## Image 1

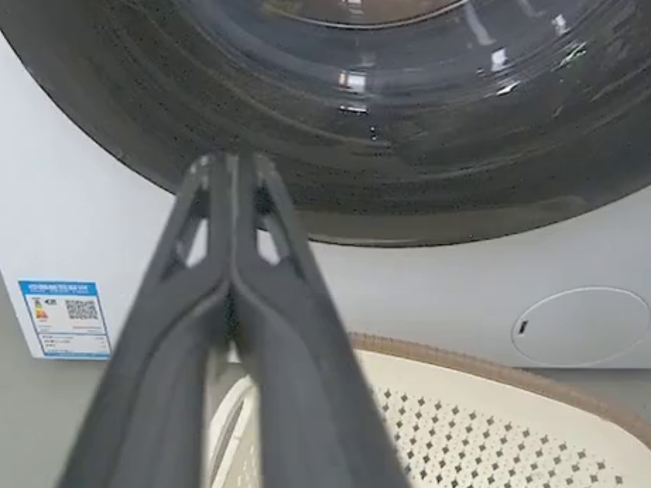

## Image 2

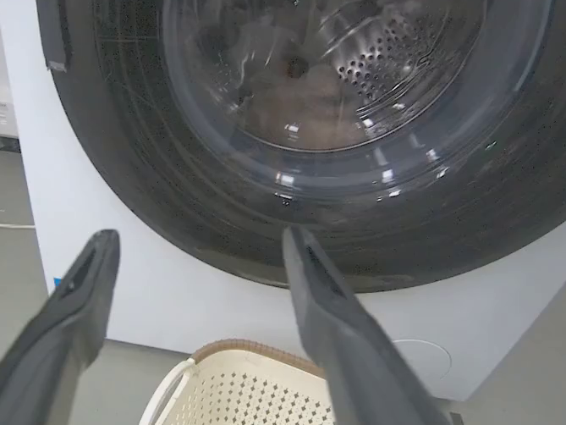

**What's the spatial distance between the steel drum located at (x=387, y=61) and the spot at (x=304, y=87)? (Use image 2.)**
Close to 0.077 m.

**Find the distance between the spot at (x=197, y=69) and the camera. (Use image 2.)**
About 0.388 m.

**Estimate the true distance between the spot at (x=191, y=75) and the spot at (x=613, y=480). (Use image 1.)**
The distance is about 0.407 m.

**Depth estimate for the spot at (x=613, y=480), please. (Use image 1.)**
0.535 m.

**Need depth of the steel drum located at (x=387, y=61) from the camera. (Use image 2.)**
It's 0.403 m away.

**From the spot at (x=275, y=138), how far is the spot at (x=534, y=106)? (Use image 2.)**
Around 0.221 m, point to point.

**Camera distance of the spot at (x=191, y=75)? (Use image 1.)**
Roughly 0.425 m.

